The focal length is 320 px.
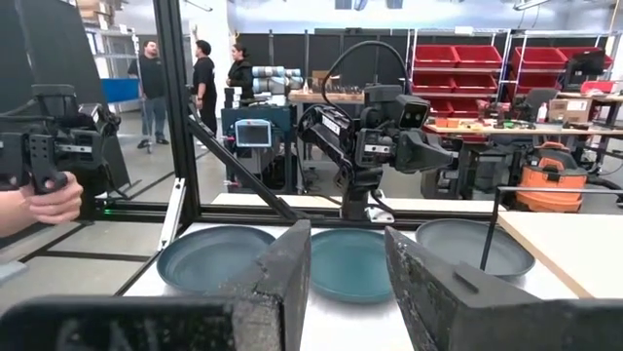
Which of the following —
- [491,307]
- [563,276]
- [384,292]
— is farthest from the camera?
[384,292]

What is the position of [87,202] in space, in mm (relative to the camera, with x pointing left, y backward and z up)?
(490, -677, -55)

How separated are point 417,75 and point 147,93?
3.343 m

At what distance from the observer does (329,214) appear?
2.314 ft

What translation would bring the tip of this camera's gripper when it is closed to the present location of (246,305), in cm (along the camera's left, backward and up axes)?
(1.9, 6.8, 0.2)

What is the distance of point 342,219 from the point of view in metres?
0.664

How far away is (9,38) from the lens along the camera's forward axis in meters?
1.965

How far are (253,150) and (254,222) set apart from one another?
212.9 centimetres

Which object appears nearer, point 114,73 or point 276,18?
point 114,73

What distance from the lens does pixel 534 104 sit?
3.093 m

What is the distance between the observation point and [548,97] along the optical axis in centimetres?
307.2

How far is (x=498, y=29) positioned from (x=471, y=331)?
16.066 feet

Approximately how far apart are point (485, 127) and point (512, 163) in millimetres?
392

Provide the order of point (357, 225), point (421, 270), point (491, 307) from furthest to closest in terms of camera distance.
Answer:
1. point (357, 225)
2. point (421, 270)
3. point (491, 307)

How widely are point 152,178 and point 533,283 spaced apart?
11.401ft

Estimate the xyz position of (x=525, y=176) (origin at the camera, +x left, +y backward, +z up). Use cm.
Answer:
(-177.2, -260.2, 0.1)

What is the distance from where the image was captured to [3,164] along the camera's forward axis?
14.74 inches

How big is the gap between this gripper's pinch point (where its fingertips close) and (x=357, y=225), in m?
0.559

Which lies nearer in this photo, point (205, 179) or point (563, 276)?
point (563, 276)

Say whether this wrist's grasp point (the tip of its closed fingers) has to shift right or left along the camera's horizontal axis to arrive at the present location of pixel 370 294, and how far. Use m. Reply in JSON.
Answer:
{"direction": "right", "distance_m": 0.070}

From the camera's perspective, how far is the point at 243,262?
52.4cm

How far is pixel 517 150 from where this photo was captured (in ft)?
8.895

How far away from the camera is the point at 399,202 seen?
0.771 metres

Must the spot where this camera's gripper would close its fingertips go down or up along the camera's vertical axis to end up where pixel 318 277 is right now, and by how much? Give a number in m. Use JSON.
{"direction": "down", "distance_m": 0.139}

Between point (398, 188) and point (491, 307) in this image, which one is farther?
point (398, 188)

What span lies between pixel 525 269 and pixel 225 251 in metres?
0.497

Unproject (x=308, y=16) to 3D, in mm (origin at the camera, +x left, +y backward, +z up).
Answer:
(65, -4416, 2265)
